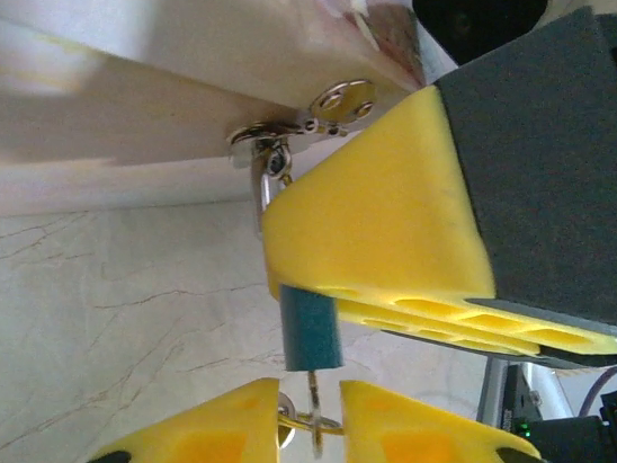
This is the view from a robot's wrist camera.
1. Depth check: is point (580, 439) in front of point (402, 290) from the camera's point of view? (Y/N)
N
2. Depth check: is point (535, 393) in front of point (81, 359) from the camera's point of view? (Y/N)
N
3. How far from the camera would you say point (444, 101) is?
2.9 inches
